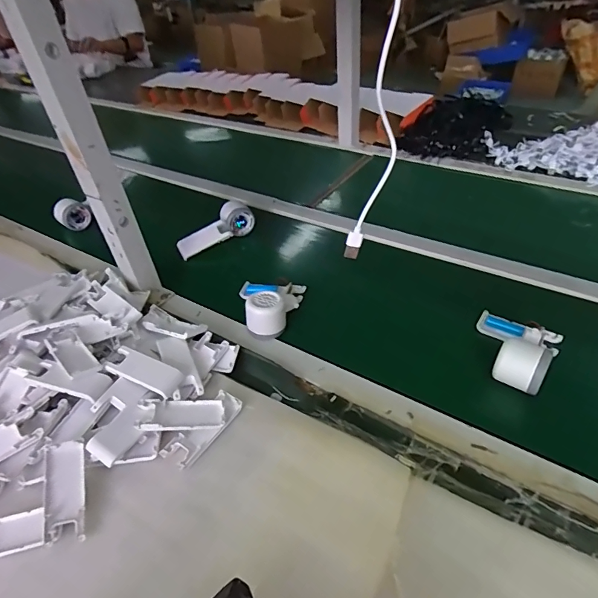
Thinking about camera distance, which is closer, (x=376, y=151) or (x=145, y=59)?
(x=376, y=151)

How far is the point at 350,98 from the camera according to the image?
1058 mm

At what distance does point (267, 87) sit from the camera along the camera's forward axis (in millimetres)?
1394

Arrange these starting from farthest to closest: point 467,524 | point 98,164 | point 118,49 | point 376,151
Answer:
point 118,49, point 376,151, point 98,164, point 467,524

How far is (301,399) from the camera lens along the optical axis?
0.552 metres

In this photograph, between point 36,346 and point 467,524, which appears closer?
point 467,524

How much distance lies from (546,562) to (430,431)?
157 mm

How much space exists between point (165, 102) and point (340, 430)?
1430mm

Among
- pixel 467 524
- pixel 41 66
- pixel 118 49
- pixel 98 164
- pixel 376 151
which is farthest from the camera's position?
pixel 118 49

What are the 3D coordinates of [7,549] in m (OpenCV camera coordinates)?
(-0.294, 0.252, 0.432)

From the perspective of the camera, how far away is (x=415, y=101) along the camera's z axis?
115.8cm

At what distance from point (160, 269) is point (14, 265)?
320 mm

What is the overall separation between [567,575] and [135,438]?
44.8cm

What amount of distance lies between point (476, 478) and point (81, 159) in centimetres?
61.4

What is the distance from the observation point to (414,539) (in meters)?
0.412

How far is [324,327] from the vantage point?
2.081ft

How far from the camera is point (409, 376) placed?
1.905ft

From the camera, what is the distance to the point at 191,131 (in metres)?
1.792

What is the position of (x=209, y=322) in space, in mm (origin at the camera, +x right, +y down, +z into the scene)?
(-142, 38, 677)

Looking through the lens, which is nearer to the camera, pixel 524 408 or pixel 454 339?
pixel 524 408

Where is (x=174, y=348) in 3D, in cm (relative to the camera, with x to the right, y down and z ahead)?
(-16.9, 6.7, 58.0)

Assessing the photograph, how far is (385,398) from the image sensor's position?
1.763 feet

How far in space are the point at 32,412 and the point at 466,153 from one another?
3.332ft
